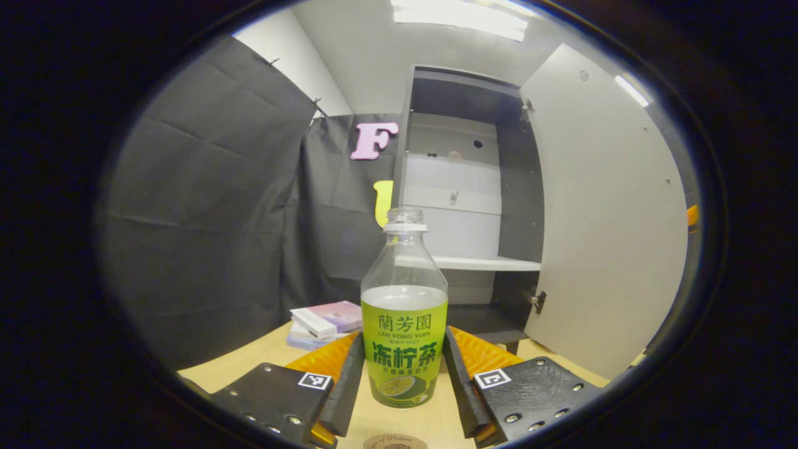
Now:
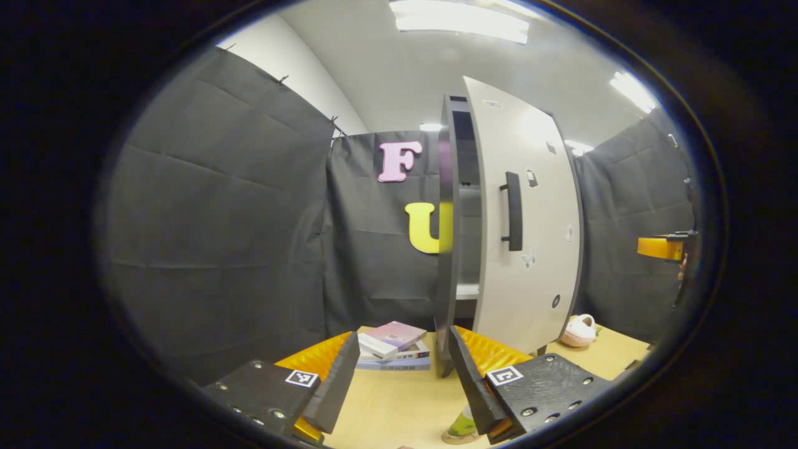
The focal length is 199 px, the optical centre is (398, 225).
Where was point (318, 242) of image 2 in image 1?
[281, 214]
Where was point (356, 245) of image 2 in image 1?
[319, 220]
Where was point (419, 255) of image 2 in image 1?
[381, 234]
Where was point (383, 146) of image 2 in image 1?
[359, 126]
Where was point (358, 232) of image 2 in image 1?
[322, 206]
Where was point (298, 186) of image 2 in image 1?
[269, 157]
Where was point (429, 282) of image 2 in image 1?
hidden
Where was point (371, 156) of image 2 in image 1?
[346, 135]
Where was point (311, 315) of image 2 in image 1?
[267, 291]
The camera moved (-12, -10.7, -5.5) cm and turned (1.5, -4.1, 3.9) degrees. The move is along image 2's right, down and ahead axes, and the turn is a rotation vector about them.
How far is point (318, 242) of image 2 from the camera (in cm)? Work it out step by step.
Same point in image 1: (281, 214)
Lens distortion: too large to triangulate
Estimated depth ≈ 112.0 cm
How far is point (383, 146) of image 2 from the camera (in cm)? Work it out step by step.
Same point in image 1: (359, 126)
Lens distortion: too large to triangulate
Estimated depth ≈ 131.9 cm
